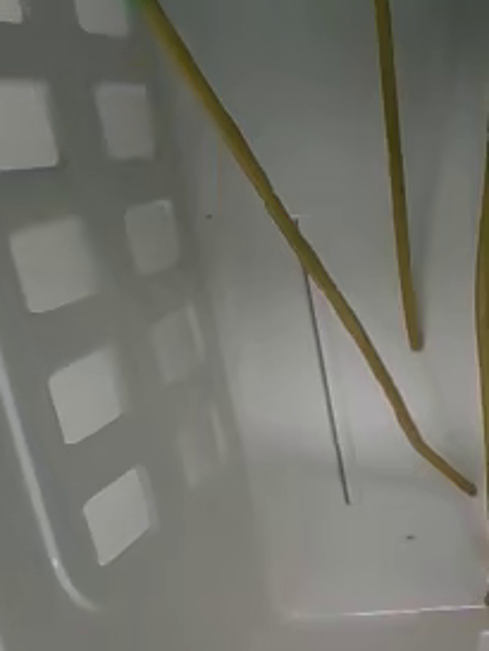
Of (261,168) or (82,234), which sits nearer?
(82,234)

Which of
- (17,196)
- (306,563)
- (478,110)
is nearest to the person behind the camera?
(17,196)

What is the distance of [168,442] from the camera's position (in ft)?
0.700

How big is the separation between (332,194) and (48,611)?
0.382 feet

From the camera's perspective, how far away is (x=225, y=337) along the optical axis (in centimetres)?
24.2

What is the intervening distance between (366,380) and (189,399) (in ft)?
0.145

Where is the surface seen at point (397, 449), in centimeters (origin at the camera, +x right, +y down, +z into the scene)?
(3.9, 3.2, 23.5)

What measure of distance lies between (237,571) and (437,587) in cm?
5.3

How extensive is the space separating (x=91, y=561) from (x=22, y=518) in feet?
0.070

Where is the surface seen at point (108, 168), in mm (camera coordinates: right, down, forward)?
(-28, -32, 206)

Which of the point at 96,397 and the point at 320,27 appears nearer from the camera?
the point at 96,397

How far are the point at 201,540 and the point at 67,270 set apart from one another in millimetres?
74

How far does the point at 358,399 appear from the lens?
0.773ft

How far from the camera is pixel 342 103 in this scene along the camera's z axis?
22.3 cm

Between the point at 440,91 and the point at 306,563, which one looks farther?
the point at 306,563

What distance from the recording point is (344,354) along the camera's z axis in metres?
0.234

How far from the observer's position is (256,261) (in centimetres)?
23.7

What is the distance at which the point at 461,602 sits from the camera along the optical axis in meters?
0.236

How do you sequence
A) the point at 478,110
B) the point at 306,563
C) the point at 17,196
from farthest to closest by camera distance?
the point at 306,563
the point at 478,110
the point at 17,196

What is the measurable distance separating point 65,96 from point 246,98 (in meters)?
0.050

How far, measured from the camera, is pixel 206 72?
0.231 m

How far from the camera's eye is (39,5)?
19.0cm

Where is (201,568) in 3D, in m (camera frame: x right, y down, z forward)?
(-0.010, 0.058, 0.220)
